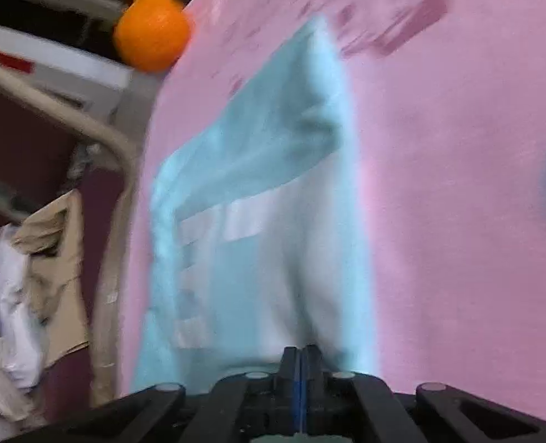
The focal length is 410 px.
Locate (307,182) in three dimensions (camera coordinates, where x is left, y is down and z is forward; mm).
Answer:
(-16, -18, 191)

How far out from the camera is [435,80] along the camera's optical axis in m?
0.15

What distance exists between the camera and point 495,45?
128 millimetres

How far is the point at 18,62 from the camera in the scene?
3.01 metres

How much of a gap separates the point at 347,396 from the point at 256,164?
6.08 inches

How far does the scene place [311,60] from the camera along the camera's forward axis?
0.659ft

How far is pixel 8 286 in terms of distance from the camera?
0.44 m

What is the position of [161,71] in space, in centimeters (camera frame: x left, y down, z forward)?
(15.0, -20.2, 51.6)

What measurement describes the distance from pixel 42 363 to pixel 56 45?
356.4 cm

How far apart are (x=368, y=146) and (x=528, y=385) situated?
0.12 metres

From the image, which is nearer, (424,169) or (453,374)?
(453,374)

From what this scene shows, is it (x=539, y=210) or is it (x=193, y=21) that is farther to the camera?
(x=193, y=21)

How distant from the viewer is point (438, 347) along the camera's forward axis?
0.393 ft

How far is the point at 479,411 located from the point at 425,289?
6.2cm

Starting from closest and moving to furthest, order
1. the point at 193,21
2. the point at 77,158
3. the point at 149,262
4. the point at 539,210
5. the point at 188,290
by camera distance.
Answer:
the point at 539,210 < the point at 188,290 < the point at 149,262 < the point at 193,21 < the point at 77,158

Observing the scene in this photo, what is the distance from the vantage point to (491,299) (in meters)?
0.11

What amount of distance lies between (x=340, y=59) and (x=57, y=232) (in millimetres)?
468

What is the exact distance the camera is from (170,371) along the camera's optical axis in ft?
0.83

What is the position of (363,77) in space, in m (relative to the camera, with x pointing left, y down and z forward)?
(-0.042, -0.070, 0.187)

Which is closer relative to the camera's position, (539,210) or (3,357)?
(539,210)

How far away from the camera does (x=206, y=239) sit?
24.7 cm

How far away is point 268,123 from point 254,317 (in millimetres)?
105

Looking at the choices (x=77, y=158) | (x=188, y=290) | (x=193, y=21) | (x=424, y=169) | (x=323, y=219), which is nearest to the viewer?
(x=424, y=169)
